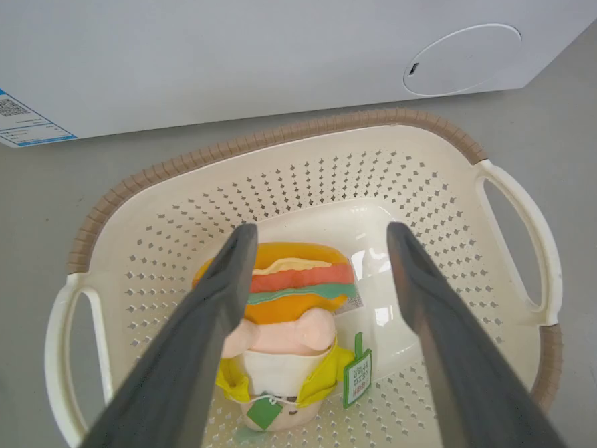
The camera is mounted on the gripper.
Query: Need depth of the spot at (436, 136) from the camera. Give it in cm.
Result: About 23.5 centimetres from the camera.
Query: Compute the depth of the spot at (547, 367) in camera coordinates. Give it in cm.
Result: I'd say 18.9 centimetres.
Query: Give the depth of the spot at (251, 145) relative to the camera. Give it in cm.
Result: The camera is 23.7 centimetres from the spot at (251, 145).
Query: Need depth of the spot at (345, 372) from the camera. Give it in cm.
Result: 28.3 centimetres or so.
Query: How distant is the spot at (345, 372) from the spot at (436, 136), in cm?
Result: Best guess: 20.9 centimetres.
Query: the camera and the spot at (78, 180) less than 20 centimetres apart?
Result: no
